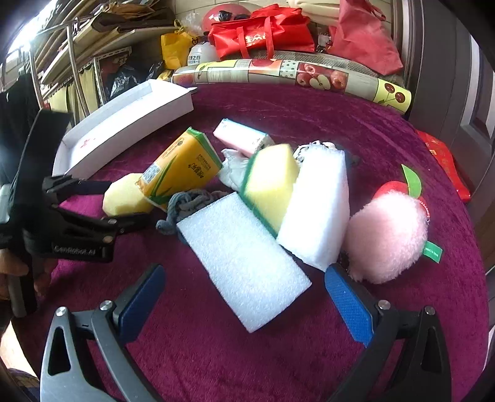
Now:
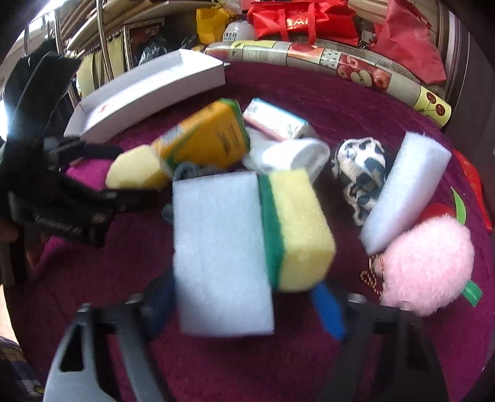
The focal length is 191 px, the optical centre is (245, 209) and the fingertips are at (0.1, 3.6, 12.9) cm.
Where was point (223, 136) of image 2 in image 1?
[194, 165]
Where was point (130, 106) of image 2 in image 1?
[112, 139]
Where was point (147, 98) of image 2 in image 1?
[127, 131]
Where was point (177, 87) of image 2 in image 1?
[151, 118]
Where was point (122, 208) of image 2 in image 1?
[122, 231]
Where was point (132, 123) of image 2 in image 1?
[115, 155]
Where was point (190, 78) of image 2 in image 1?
[162, 108]
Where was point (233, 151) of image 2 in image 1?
[205, 174]
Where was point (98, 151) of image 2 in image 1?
[92, 186]
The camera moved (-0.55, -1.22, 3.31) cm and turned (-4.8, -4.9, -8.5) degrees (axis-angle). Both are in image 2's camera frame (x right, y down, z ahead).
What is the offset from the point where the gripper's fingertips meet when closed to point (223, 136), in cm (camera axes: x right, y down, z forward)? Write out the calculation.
In image 1: (194, 165)
Lens distortion: small
With the camera's turn undone = (194, 165) rotated by (4.8, 4.9, 8.5) degrees = (218, 143)
Shift in y = 143 - 136 = 7 px, too small to triangulate
Depth by eye ≈ 13.8 cm
Right of the camera ≈ -1.7 cm
Down from the camera ≈ -5.6 cm
From the fingertips = (right, down, depth) - fingertips = (-1.7, -5.6, 13.8) - (0.1, 3.6, 12.9) = (-1.8, -9.2, 0.9) cm
Between the fingers? no
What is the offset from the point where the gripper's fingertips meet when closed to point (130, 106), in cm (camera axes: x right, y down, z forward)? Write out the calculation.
In image 1: (112, 139)
Lens distortion: too large to triangulate
Depth by eye ≈ 20.6 cm
Right of the camera ≈ -16.4 cm
Down from the camera ≈ -14.7 cm
From the fingertips = (right, down, depth) - fingertips = (-16.4, -14.7, 20.6) - (0.1, 3.6, 12.9) = (-16.5, -18.3, 7.7) cm
Between the fingers? no
